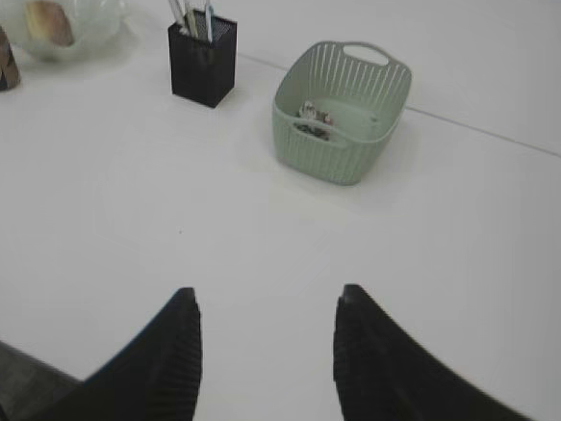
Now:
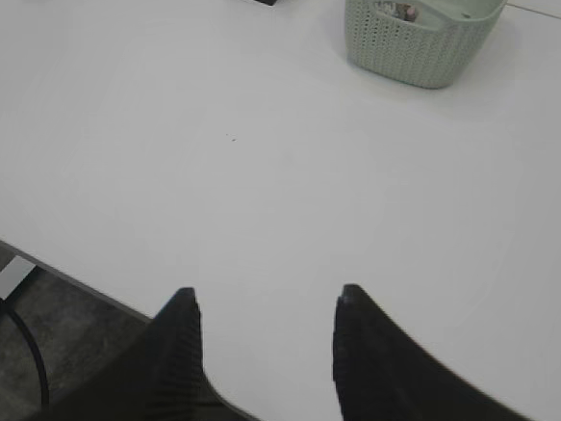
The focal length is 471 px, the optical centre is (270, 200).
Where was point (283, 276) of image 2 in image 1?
[220, 356]
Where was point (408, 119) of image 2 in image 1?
[324, 213]
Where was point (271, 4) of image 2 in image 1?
[213, 107]
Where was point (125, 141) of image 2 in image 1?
[87, 236]
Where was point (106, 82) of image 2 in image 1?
[69, 180]
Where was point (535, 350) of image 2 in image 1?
hidden
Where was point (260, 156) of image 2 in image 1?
[203, 248]
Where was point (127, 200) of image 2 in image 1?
[89, 292]
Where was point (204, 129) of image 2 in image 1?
[156, 224]
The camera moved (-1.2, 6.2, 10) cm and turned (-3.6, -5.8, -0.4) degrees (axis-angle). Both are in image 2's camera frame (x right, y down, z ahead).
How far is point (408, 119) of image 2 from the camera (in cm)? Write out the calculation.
Same point in image 1: (324, 213)
Lens distortion: small
Without the rotation = (324, 213) rotated by (3.6, 5.8, 0.4) degrees = (373, 184)
Shift in y = 184 - 119 = 65 px
Pixels from centre = 184 - 200 = -16 px
Depth = (focal length × move down - pixels from centre × move ahead) / shift = (471 × 6.2 - (-16) × 10) / 65 = (2920.2 - (-160)) / 65 = 3080.2 / 65 = 47.4 cm
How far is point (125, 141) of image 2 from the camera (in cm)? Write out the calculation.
Same point in image 1: (87, 236)
Lens distortion: small
Without the rotation = (87, 236) rotated by (3.6, 5.8, 0.4) degrees = (140, 205)
Shift in y = 205 - 141 = 64 px
Pixels from centre = 205 - 200 = 5 px
Depth = (focal length × move down - pixels from centre × move ahead) / shift = (471 × 6.2 - 5 × 10) / 64 = (2920.2 - 50) / 64 = 2870.2 / 64 = 44.8 cm
